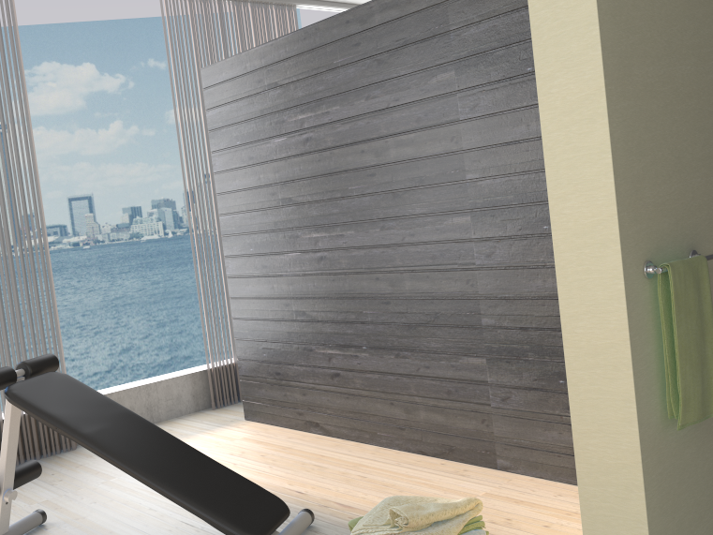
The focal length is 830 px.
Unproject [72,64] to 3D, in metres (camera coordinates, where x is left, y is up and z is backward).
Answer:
(11.06, 7.93, -32.48)

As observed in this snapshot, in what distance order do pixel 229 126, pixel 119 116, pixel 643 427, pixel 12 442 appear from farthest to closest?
pixel 119 116 → pixel 229 126 → pixel 12 442 → pixel 643 427

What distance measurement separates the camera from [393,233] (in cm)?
391

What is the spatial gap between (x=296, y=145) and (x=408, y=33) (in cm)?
98

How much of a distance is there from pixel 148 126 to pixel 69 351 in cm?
942

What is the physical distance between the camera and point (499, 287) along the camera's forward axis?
347 cm

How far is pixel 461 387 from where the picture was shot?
12.2 ft

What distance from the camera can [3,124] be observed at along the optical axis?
4.67 m

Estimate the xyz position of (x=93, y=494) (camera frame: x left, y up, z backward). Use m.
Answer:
(1.25, -1.08, -3.98)

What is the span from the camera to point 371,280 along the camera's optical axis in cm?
407

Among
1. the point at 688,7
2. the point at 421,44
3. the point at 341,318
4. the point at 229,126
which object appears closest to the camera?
the point at 688,7

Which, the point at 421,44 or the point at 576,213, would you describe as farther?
the point at 421,44

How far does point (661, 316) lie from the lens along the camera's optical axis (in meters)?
2.10

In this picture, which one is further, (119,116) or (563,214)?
(119,116)

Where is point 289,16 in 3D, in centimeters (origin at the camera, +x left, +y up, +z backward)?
(48, 181, -599)

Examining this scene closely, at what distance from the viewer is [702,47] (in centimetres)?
235

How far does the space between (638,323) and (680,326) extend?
0.11 m

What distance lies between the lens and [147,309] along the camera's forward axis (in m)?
33.4

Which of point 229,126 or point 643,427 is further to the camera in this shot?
point 229,126

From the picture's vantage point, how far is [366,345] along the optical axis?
4162 millimetres

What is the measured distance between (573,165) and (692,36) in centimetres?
59

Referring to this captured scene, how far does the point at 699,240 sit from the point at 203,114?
3887 mm

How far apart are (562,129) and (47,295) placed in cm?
357
